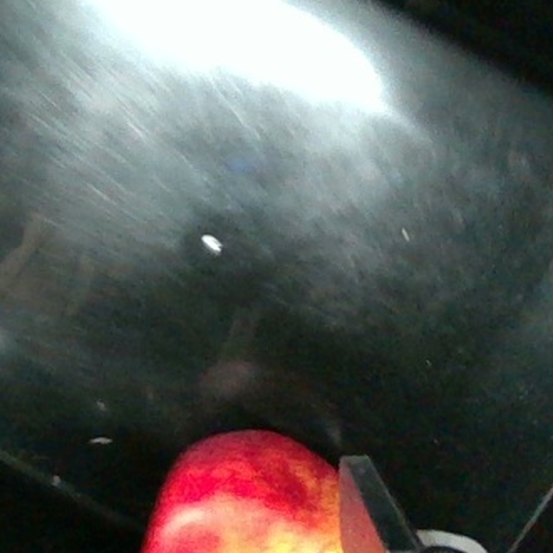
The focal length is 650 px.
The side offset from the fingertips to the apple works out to 1.0 inches right.
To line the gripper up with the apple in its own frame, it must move 1.2 inches down.
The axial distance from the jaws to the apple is 0.6 inches.
